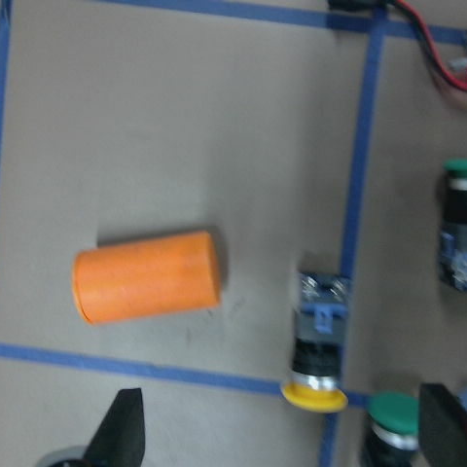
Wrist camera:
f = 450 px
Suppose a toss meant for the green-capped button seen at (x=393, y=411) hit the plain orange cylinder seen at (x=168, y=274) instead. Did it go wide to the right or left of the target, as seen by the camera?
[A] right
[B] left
B

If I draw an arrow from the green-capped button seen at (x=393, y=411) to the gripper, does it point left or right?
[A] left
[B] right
A

